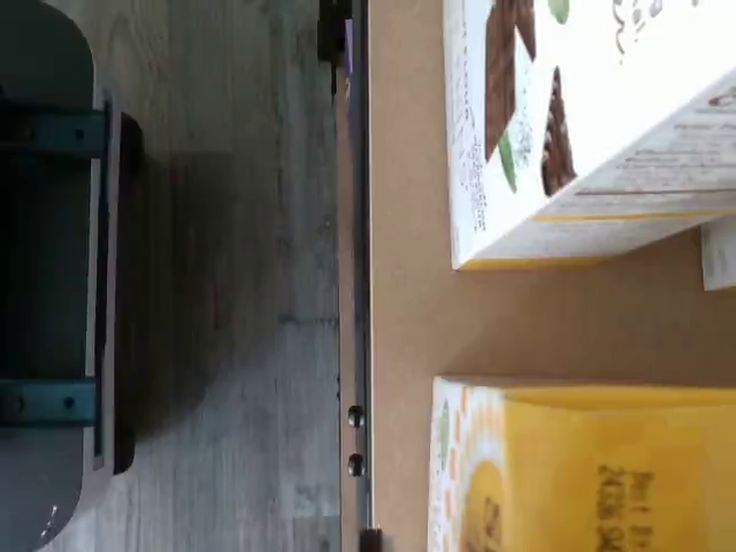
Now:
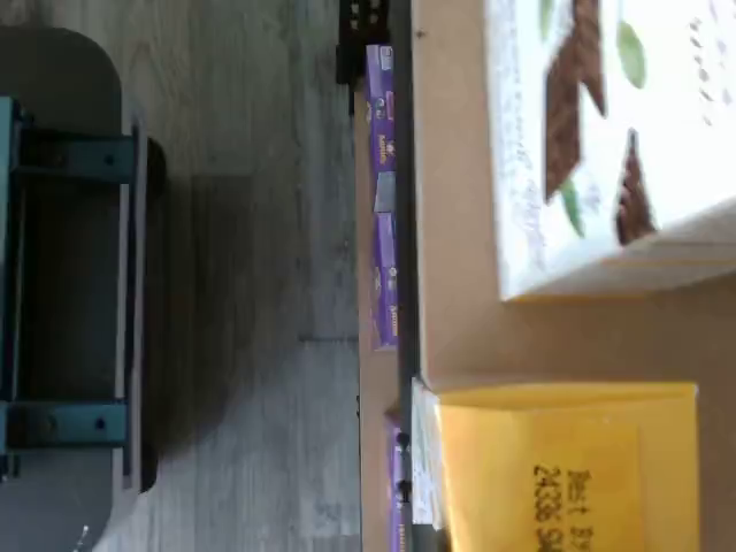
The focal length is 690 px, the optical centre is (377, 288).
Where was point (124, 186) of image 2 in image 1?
[95, 161]
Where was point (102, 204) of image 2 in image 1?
[72, 179]
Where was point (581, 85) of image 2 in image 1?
[515, 29]
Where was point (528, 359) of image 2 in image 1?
[480, 329]
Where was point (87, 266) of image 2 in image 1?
[57, 242]
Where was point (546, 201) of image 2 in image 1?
[487, 158]
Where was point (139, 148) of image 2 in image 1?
[112, 123]
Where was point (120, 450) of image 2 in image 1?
[91, 429]
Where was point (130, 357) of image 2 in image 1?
[102, 335]
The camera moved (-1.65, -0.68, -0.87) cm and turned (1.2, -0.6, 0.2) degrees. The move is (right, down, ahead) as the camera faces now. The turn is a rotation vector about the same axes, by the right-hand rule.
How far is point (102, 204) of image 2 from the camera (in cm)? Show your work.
Match in image 1: (72, 179)
Lens distortion: small
Corrected for the turn = (72, 179) rotated by (-1.2, 0.6, -0.2) degrees = (81, 195)
Disparity in x = 81 - 102 = -21 px
Pixels from centre = 81 - 377 = -296 px
Depth = (focal length * move right - pixels from centre * move ahead) / disparity = (690 * (-1.65) - (-296) * (-0.87)) / (-21) = (-1138.5 - 257.52) / (-21) = -1396.02 / (-21) = 66.5 cm
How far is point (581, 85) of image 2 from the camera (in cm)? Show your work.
Match in image 1: (515, 29)
Lens distortion: small
Corrected for the turn = (515, 29) rotated by (-1.2, 0.6, -0.2) degrees = (521, 44)
Disparity in x = 521 - 581 = -60 px
Pixels from centre = 521 - 377 = 144 px
Depth = (focal length * move right - pixels from centre * move ahead) / disparity = (690 * (-1.65) - 144 * (-0.87)) / (-60) = (-1138.5 - (-125.28)) / (-60) = -1013.22 / (-60) = 16.9 cm
